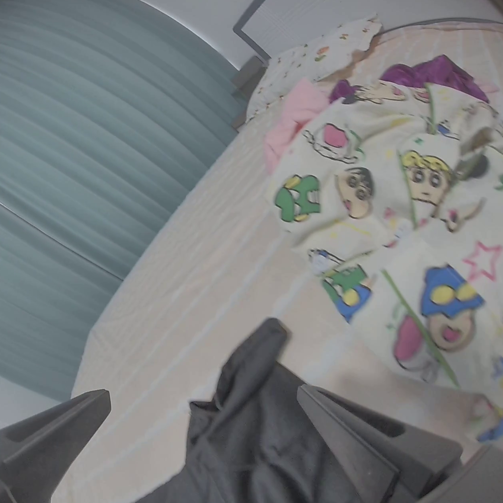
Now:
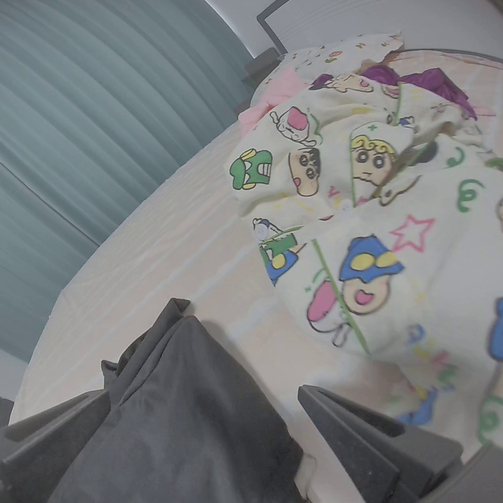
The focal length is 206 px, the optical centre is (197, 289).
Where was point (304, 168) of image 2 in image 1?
[353, 190]
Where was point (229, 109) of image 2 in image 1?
[226, 125]
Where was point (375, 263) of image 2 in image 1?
[456, 296]
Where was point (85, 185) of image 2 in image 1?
[99, 223]
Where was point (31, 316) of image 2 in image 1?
[62, 356]
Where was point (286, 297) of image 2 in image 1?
[366, 334]
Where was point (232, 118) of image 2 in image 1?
[231, 134]
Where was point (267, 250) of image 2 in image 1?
[334, 284]
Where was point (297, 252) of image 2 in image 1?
[369, 286]
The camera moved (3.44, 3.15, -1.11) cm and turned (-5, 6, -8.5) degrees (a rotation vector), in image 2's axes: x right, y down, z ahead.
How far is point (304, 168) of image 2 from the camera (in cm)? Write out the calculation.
Match in image 1: (353, 190)
Lens distortion: too large to triangulate
Depth ~ 15.8 cm
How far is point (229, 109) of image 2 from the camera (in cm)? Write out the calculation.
Match in image 1: (226, 125)
Lens distortion: too large to triangulate
Depth ~ 111.0 cm
